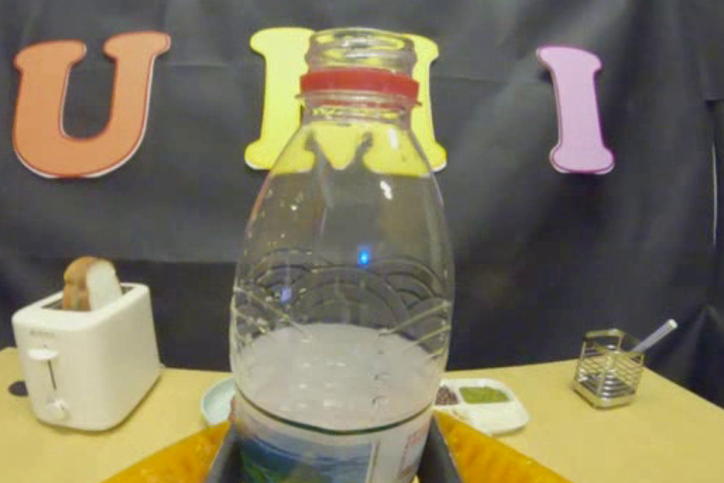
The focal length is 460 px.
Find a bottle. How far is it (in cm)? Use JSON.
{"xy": [346, 270], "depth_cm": 10.3}
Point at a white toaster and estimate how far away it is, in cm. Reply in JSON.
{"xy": [89, 355], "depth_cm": 45.6}
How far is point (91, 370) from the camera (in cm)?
45.7
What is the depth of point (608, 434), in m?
0.458
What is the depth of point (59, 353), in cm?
44.0
